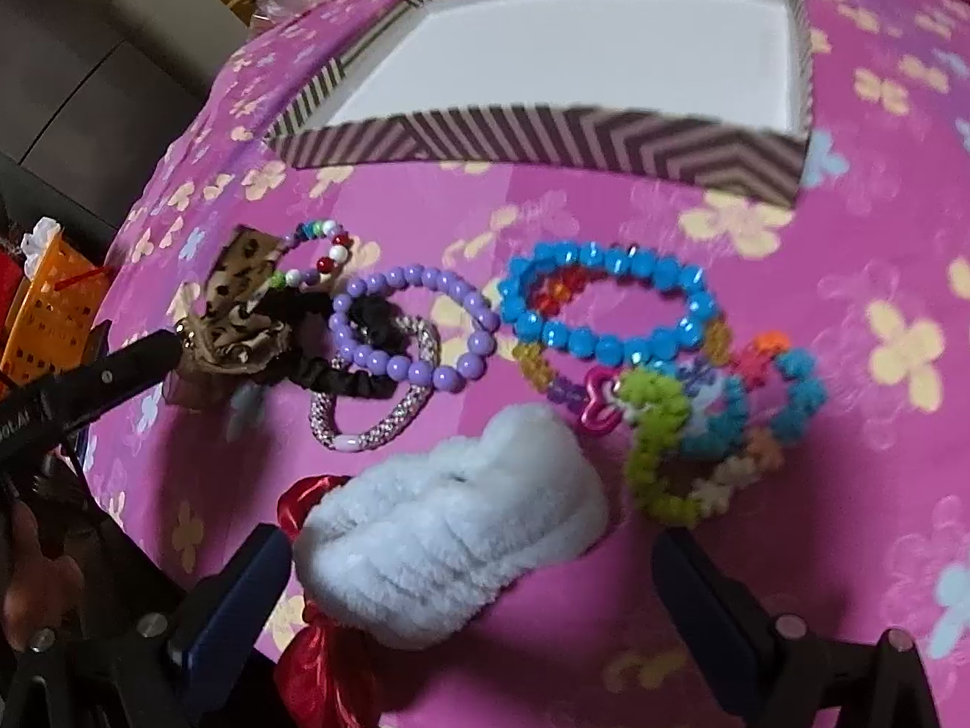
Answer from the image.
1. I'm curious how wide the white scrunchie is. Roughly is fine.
It measures about 2 in.
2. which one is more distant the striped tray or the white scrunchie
I think the striped tray.
